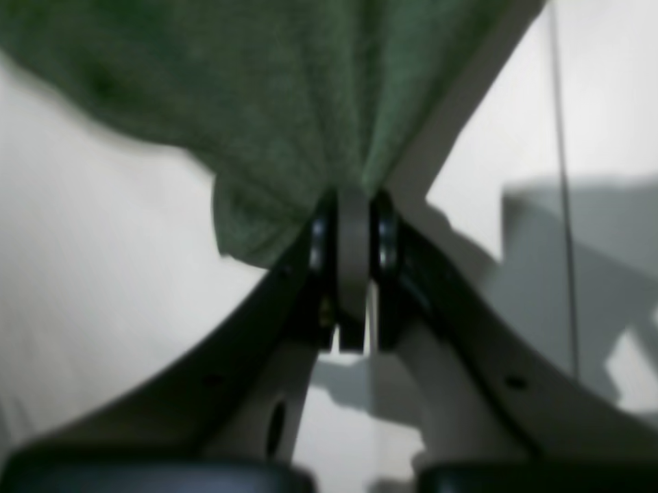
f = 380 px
Next: the surface at (185, 182) or the surface at (70, 263), which is closer to the camera? the surface at (185, 182)
I need to know: is the surface at (448, 101) nearer the camera than the surface at (123, 250) is? (Y/N) Y
Depth estimate for the surface at (318, 452), please. Answer in millimeters. about 174 mm
